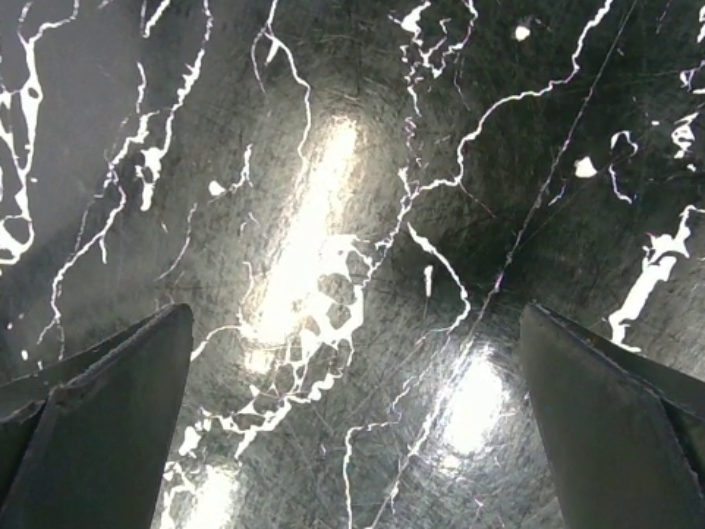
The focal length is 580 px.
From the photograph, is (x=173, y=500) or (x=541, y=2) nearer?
(x=541, y=2)

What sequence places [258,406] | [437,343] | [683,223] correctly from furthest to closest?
[258,406] > [437,343] > [683,223]

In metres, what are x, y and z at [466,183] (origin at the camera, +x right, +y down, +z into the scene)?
(0.039, -0.028, 0.197)

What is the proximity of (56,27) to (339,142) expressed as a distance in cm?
13.5

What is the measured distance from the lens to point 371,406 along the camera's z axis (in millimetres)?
222

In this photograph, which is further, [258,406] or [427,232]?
[258,406]

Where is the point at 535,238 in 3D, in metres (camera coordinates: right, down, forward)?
(0.062, -0.009, 0.193)

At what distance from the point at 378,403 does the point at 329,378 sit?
22 mm

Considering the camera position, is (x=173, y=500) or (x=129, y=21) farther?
(x=173, y=500)

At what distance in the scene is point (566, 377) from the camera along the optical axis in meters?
0.118

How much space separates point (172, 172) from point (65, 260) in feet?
0.229

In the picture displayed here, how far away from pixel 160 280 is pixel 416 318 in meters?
0.110

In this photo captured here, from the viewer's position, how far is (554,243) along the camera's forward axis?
19.1cm

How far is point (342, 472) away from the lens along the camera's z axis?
231 mm

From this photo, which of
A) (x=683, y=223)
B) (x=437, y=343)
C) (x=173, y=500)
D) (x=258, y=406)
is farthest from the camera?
(x=173, y=500)

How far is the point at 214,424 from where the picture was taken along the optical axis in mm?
246

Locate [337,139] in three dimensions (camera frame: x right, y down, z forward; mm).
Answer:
(-5, -45, 208)

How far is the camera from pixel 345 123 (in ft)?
0.676

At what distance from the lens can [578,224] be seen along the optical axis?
0.188 m

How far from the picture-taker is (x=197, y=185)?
22.9cm

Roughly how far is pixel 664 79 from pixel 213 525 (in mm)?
248

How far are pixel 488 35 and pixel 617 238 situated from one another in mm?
79

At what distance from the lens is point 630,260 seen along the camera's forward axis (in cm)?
18.5
